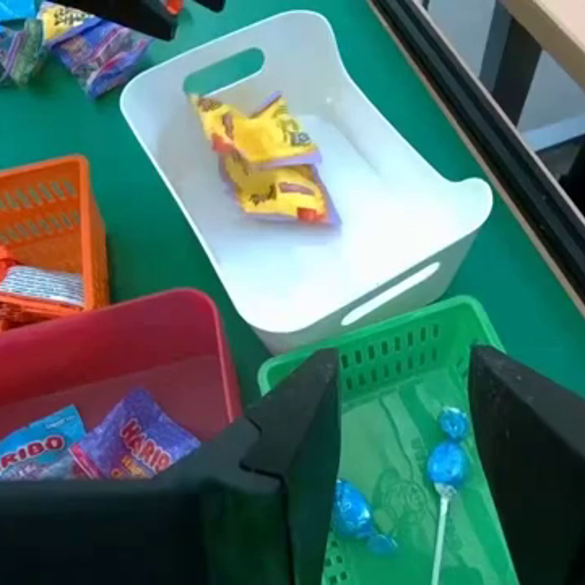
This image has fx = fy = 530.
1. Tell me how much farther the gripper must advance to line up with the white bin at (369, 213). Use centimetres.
24.5 centimetres
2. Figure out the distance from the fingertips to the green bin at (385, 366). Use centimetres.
17.3 centimetres
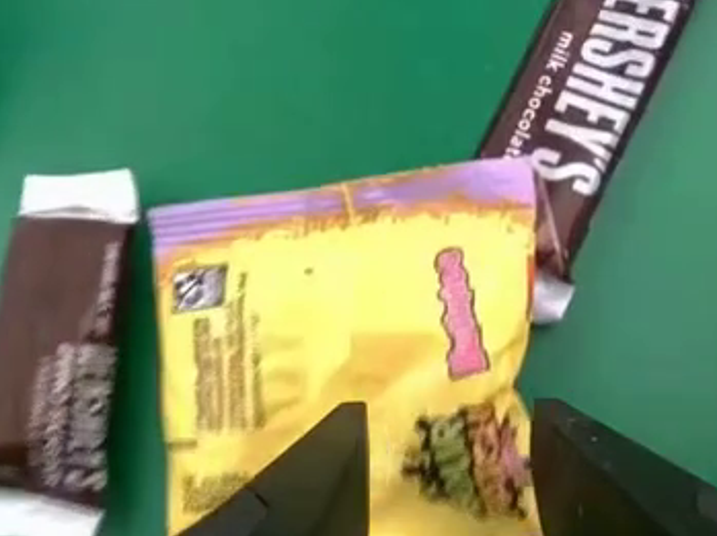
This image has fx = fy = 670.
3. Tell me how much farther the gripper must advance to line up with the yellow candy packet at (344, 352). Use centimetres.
1.6 centimetres
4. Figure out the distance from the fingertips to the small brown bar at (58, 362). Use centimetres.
8.0 centimetres
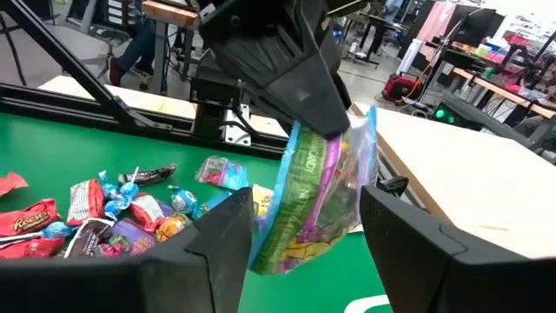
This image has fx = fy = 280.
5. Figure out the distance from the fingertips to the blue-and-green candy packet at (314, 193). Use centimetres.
0.6 centimetres
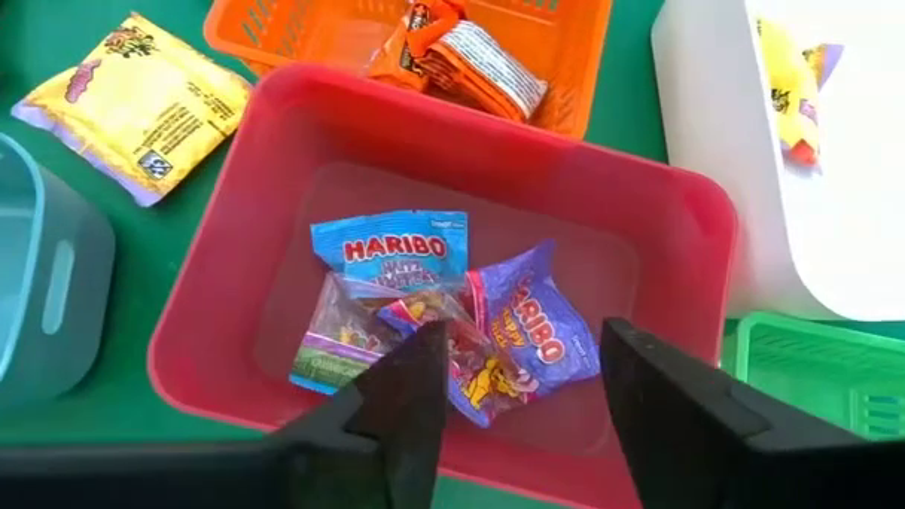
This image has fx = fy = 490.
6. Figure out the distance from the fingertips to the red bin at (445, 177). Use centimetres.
13.5 centimetres
